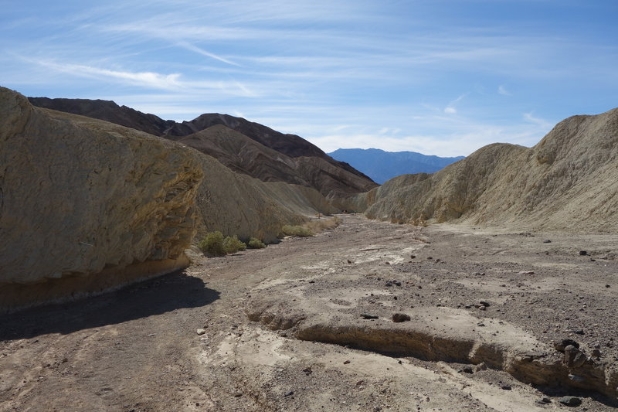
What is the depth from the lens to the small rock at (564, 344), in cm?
514.1
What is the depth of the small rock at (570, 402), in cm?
456.8
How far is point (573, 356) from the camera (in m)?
4.930
